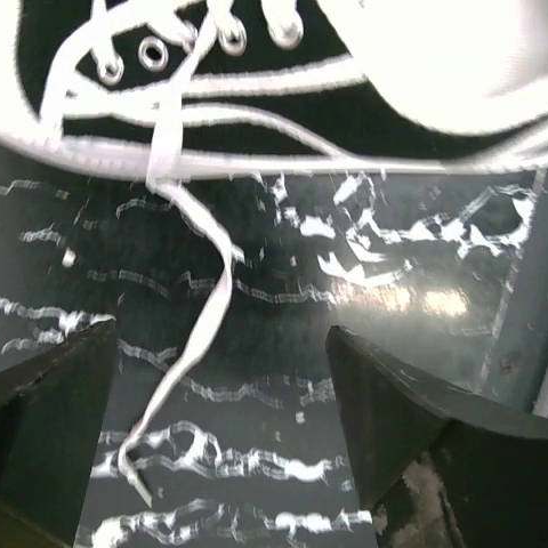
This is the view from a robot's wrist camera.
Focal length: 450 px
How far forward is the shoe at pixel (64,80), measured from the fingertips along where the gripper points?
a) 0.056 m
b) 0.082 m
a

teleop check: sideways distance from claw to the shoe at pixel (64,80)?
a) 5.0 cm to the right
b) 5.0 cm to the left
b

